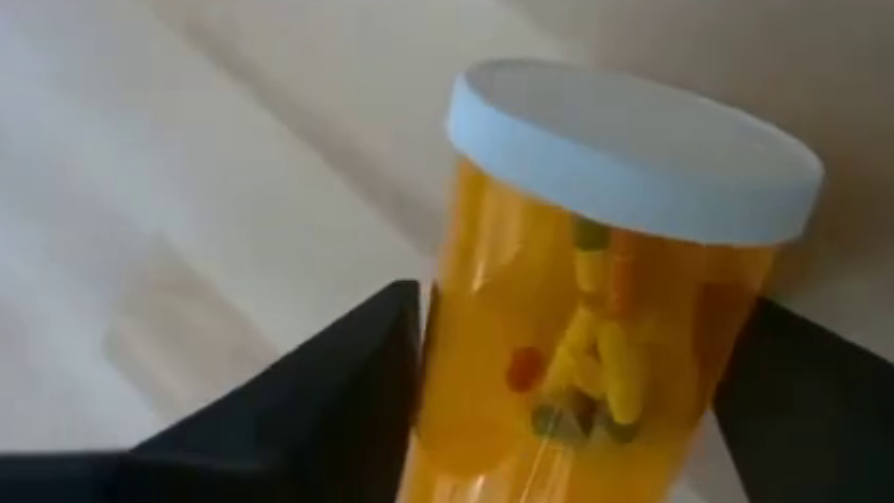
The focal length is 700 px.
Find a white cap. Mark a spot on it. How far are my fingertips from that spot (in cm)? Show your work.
Where the fingertips would meet: pixel (564, 312), depth ≈ 11.0 cm
White cap: pixel (644, 155), depth ≈ 6.9 cm
Forward = object depth - fingertip depth = 6.9 - 11.0 = -4.1 cm
Right of the fingertips ≈ 0.4 cm
Down from the fingertips ≈ -2.3 cm
Straight-line distance = √(forward² + right² + down²) = √((-4.1)² + 0.4² + (-2.3)²) = 4.7 cm
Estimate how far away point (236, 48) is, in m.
0.136
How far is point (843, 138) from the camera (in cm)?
9.8
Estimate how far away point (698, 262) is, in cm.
7.4
